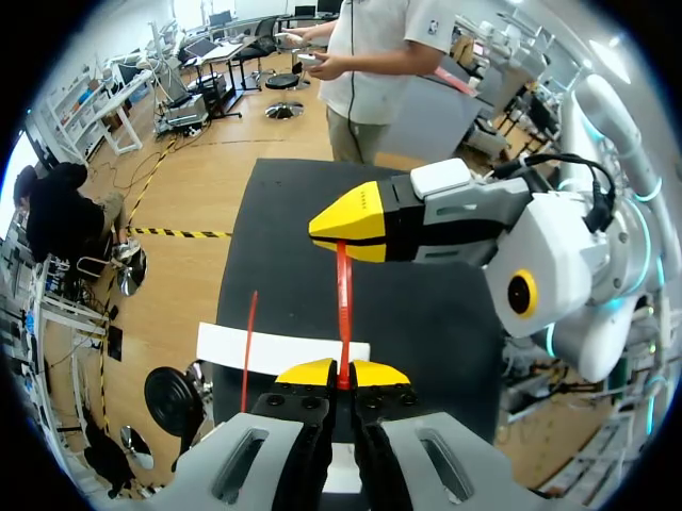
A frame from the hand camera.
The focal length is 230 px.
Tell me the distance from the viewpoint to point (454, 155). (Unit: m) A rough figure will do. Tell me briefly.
Roughly 1.87 m from the viewpoint.
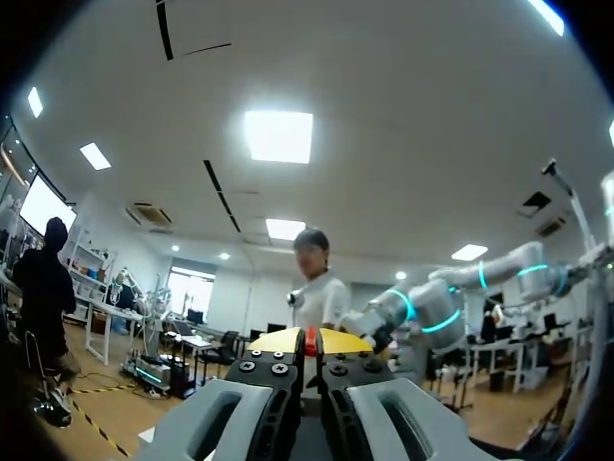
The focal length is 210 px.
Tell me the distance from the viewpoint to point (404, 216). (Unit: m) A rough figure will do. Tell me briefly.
Roughly 2.69 m from the viewpoint.
